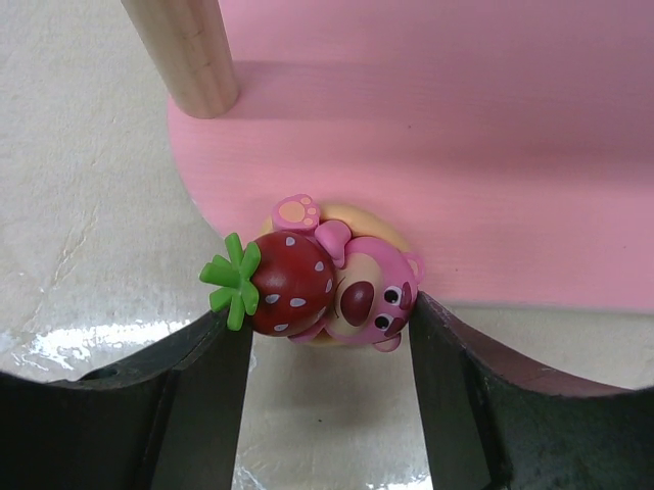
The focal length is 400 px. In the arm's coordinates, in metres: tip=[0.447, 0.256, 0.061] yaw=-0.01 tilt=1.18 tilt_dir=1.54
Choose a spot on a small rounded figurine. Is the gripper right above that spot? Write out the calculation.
Small rounded figurine: pixel (330, 276)
Where the gripper would land: (331, 299)
Error right in the picture ≈ -0.001 m
Error up in the picture ≈ 0.004 m
Picture right, in the arm's axes = (cos(yaw), sin(yaw)) = (cos(-0.01), sin(-0.01)) = (1.000, -0.010)
Picture up, in the arm's axes = (-sin(yaw), cos(yaw)) = (0.010, 1.000)
Move = error right × picture right + error up × picture up = -0.001 × (1.000, -0.010) + 0.004 × (0.010, 1.000) = (-0.001, 0.004) m
Goal = tip + move = (0.447, 0.256) + (-0.001, 0.004) = (0.446, 0.260) m
Length of the move = √((-0.001)² + 0.004²) = 0.004 m
Lined up (within 0.02 m)? 0.004 < 0.02, so yes
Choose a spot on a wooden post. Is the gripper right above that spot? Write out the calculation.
Wooden post: pixel (182, 35)
Where the gripper would land: (331, 299)
Error right in the picture ≈ -0.052 m
Error up in the picture ≈ 0.082 m
Picture right, in the arm's axes = (cos(yaw), sin(yaw)) = (cos(-0.01), sin(-0.01)) = (1.000, -0.010)
Picture up, in the arm's axes = (-sin(yaw), cos(yaw)) = (0.010, 1.000)
Move = error right × picture right + error up × picture up = -0.052 × (1.000, -0.010) + 0.082 × (0.010, 1.000) = (-0.051, 0.083) m
Goal = tip + move = (0.447, 0.256) + (-0.051, 0.083) = (0.396, 0.339) m
Length of the move = √((-0.051)² + 0.083²) = 0.097 m
Lined up (within 0.02 m)? 0.097 ≥ 0.02, so no
